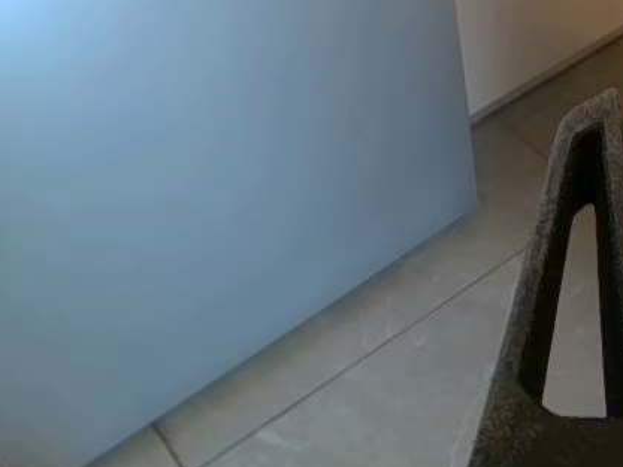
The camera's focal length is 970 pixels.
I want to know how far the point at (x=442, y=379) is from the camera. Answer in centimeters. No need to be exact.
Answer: Approximately 113 cm.
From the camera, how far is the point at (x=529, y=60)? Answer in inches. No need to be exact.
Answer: Approximately 49 in.
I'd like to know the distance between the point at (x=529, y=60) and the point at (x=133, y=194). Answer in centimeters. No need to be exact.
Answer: Approximately 56 cm.
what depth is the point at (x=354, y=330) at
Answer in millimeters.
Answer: Approximately 1200 mm.
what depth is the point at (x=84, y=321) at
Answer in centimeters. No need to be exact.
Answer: Approximately 101 cm.
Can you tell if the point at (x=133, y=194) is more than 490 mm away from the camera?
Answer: Yes.
